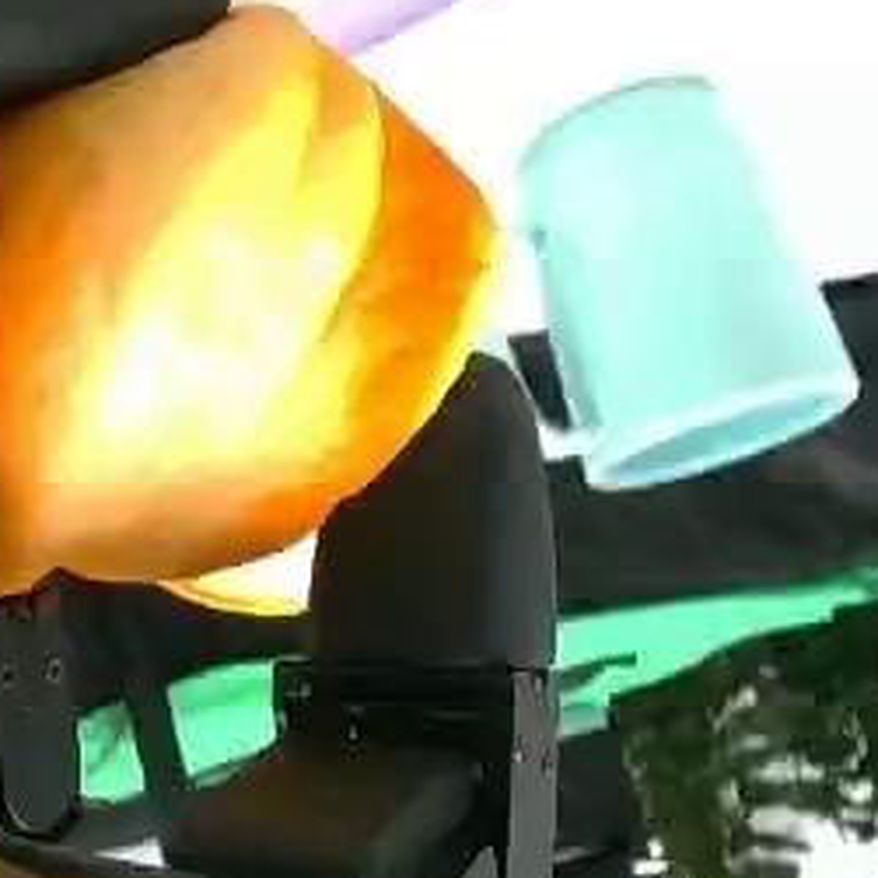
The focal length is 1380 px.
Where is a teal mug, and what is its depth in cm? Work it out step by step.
Location: (673, 281)
Edge pixels: (590, 99), (735, 463)
Size in pixels = √((735 - 590)² + (463 - 99)²) = 392 px
True size ≈ 11.0 cm
Depth = focal length · true size / size in pixels = 1380 · 11.0 / 392 = 38.7 cm
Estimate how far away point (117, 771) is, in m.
0.777
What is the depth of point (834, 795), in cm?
406.9
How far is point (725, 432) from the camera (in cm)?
38.8
